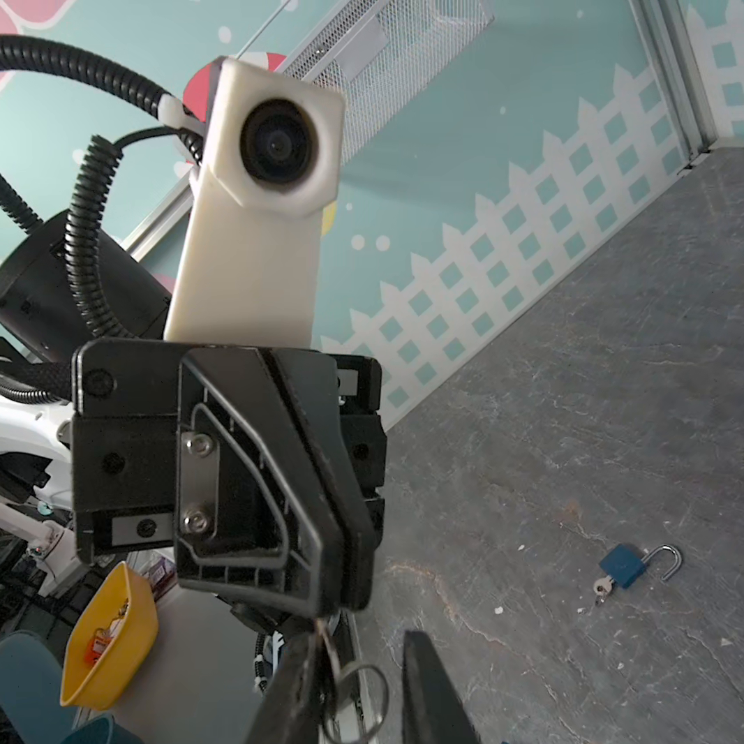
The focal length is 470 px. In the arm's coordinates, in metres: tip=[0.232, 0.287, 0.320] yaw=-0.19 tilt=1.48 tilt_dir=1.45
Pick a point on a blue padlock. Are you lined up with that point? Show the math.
Blue padlock: at (625, 567)
Where the gripper would land if lowered straight down: (357, 668)
Gap right in the image ≈ 0.044 m
Gap up in the image ≈ 0.190 m
Image right, in the arm's axes = (cos(yaw), sin(yaw)) = (cos(-0.19), sin(-0.19)) = (0.982, -0.189)
Image up, in the arm's axes = (-sin(yaw), cos(yaw)) = (0.189, 0.982)
Move = gap right × image right + gap up × image up = 0.044 × (0.982, -0.189) + 0.190 × (0.189, 0.982) = (0.079, 0.178) m
Target = tip + move = (0.232, 0.287) + (0.079, 0.178) = (0.311, 0.465) m
Distance to move = √(0.079² + 0.178²) = 0.195 m
Lined up (within 0.02 m)? 0.195 ≥ 0.02, so no
